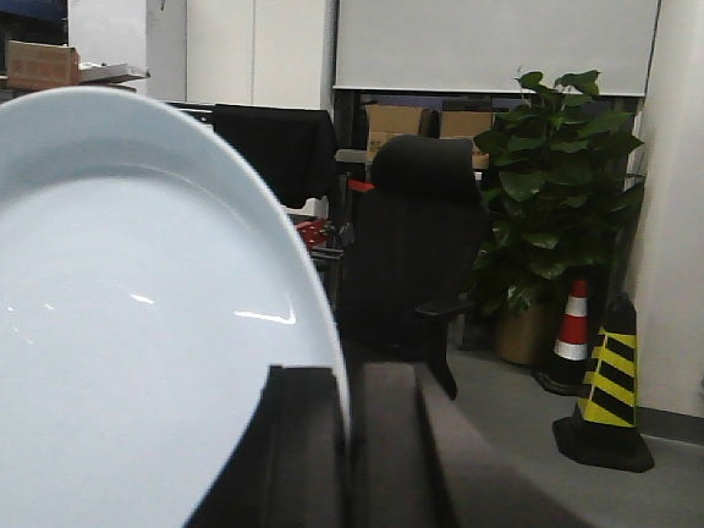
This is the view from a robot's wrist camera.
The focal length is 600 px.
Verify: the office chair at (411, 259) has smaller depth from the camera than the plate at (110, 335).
No.
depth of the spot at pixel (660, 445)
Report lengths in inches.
Approx. 87.9 in.
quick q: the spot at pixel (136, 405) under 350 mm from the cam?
Yes.
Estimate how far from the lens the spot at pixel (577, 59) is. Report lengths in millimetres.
Approx. 2844 mm.
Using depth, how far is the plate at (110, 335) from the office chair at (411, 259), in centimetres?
Approx. 166.8 cm.
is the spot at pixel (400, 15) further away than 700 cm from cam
No.
